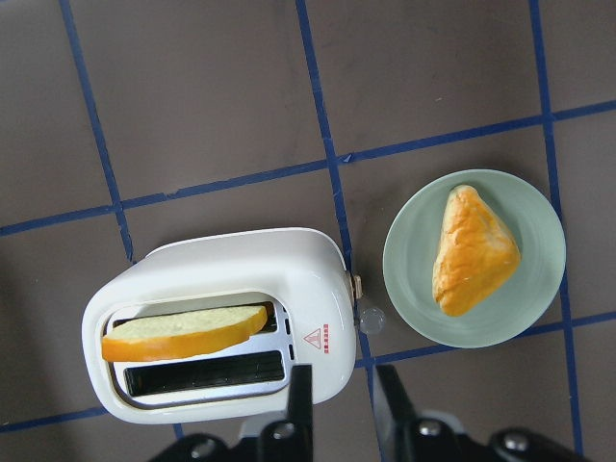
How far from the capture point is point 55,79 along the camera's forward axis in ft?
1.56

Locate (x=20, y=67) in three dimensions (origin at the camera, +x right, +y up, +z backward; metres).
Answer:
(-0.314, 0.172, -0.474)

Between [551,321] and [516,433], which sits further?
[551,321]

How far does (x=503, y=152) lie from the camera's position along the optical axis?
48.9cm

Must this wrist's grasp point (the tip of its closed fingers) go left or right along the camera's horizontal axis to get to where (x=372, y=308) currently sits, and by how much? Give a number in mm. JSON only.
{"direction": "right", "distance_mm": 58}

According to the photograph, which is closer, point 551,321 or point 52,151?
point 52,151

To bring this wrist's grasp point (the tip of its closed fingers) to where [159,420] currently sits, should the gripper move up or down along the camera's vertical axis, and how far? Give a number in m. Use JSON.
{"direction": "down", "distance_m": 0.099}

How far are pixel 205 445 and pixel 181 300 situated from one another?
26.2 centimetres

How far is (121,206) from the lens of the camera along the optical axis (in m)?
0.50

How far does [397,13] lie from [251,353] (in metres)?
0.37

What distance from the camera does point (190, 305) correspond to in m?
0.35

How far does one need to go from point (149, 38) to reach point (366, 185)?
0.28 metres

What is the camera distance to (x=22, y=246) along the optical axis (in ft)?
1.68

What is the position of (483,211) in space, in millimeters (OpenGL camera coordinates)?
(177, 18, -463)

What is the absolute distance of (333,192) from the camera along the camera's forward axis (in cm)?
49.8

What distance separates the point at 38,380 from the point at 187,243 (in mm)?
264

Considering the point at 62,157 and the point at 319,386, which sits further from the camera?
the point at 62,157

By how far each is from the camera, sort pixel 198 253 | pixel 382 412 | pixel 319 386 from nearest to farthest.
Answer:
pixel 382 412 < pixel 319 386 < pixel 198 253

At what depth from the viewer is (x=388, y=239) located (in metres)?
0.48

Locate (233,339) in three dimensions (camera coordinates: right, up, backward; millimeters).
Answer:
(-53, -74, -296)

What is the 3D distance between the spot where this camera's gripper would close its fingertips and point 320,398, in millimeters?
221

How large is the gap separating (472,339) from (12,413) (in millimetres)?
568

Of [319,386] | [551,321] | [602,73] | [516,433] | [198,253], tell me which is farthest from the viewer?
[551,321]

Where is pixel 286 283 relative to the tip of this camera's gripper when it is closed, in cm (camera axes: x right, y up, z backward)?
(-3.2, 1.7, -18.7)

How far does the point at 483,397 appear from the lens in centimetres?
54.0

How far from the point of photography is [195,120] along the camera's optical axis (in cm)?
48.4
